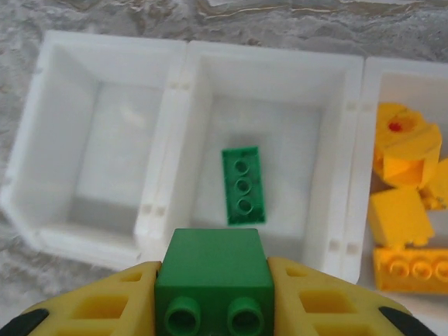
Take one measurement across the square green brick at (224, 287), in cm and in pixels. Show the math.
Physical size ≈ 2.9 cm
Endpoints: (155, 287), (273, 287)
Size in pixels = 273 - 155 = 118 px
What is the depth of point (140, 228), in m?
0.202
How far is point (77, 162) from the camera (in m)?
0.293
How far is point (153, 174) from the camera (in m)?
0.207
